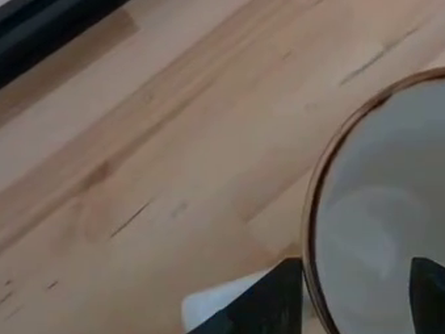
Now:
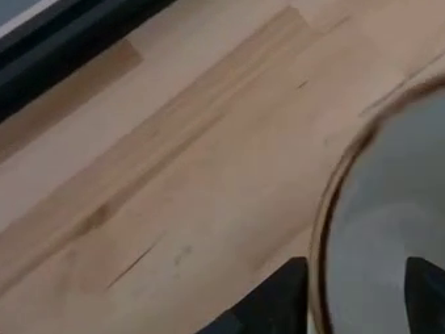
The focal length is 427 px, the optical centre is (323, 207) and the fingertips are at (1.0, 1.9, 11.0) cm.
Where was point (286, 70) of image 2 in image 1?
[273, 40]
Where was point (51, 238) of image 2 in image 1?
[59, 191]
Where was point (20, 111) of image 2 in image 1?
[24, 73]
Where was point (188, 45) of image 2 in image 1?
[181, 15]
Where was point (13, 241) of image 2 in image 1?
[22, 194]
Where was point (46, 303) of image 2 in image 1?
[55, 250]
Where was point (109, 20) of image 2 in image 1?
out of view
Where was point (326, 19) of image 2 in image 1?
out of view
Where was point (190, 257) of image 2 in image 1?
[187, 211]
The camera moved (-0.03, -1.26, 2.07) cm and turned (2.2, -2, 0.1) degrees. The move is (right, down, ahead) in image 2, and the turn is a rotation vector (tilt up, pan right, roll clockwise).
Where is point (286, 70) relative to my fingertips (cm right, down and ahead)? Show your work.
Match in image 1: (273, 40)
Lens distortion: small
Without the rotation = (273, 40) rotated by (-2.2, 2, -0.1) degrees = (288, 59)
Parallax in y = 59 - 70 = -11 px
Pixels from centre = 59 - 207 = -148 px
Depth = (focal length × move down - pixels from centre × move ahead) / parallax = (427 × (-1.26) - (-148) × 2.07) / (-11) = (-538.02 - (-306.36)) / (-11) = -231.66 / (-11) = 21.1 cm
Right of the camera = (x - centre x) × depth / focal length = (286 - 323) × 21.1 / 427 = -1.8 cm
Down from the camera = (y - centre y) × depth / focal length = (70 - 207) × 21.1 / 427 = -6.8 cm
From the fingertips = (right, down, depth) - fingertips = (-1.8, -6.8, 21.1) - (1.0, 1.9, 11.0) = (-2.8, -8.7, 10.1) cm
If I closed now, would that point be between the fingertips? no
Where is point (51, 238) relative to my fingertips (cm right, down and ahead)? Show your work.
Match in image 1: (59, 191)
Lens distortion: small
Without the rotation = (59, 191) rotated by (-2.2, 2, -0.1) degrees = (79, 208)
Parallax in y = 208 - 238 = -30 px
Pixels from centre = 208 - 207 = 1 px
Depth = (focal length × move down - pixels from centre × move ahead) / parallax = (427 × (-1.26) - 1 × 2.07) / (-30) = (-538.02 - 2.07) / (-30) = -540.09 / (-30) = 18.0 cm
Right of the camera = (x - centre x) × depth / focal length = (51 - 323) × 18.0 / 427 = -11.5 cm
Down from the camera = (y - centre y) × depth / focal length = (238 - 207) × 18.0 / 427 = 1.3 cm
From the fingertips = (right, down, depth) - fingertips = (-11.5, 1.3, 18.0) - (1.0, 1.9, 11.0) = (-12.5, -0.6, 7.0) cm
If I closed now, would that point be between the fingertips? no
